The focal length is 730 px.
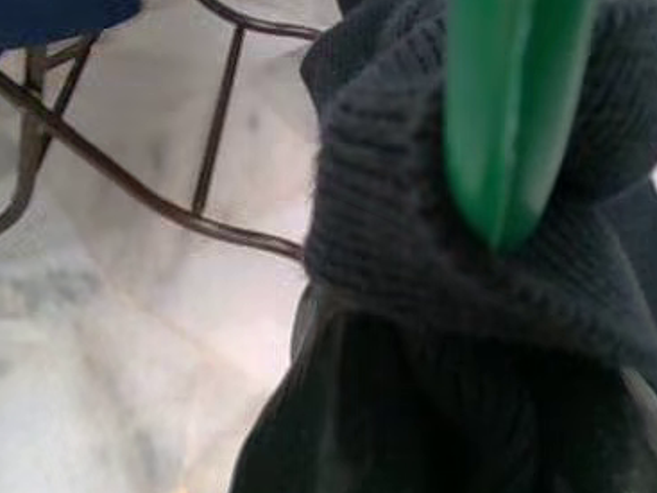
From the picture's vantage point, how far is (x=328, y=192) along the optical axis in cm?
6.4

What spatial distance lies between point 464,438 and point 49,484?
0.923 m

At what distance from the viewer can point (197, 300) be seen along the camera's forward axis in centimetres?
99.8

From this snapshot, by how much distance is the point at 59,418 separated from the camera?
929 millimetres

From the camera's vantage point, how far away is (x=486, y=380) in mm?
60

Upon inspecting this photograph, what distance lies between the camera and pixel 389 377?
0.061 metres

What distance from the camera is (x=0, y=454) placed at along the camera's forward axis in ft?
3.000

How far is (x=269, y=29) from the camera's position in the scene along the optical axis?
3.912 feet

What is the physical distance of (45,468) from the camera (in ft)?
2.931

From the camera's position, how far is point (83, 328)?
1002 mm

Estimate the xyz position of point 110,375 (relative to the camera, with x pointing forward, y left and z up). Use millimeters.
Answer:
(952, 273, -164)

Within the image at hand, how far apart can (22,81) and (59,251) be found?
0.370 m

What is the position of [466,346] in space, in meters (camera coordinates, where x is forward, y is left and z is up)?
(0.061, -0.012, -0.009)

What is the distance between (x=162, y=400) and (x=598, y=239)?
0.905 m

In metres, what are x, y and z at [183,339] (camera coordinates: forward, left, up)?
(0.966, 0.185, -0.121)
